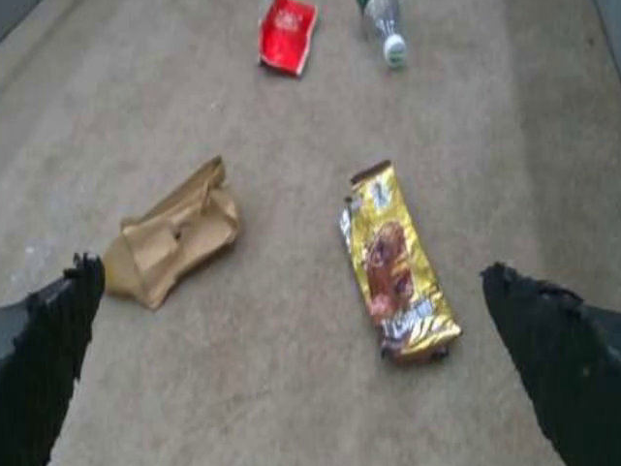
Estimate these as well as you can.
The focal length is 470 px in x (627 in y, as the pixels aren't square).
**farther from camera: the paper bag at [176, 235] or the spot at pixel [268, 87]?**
The spot at pixel [268, 87].

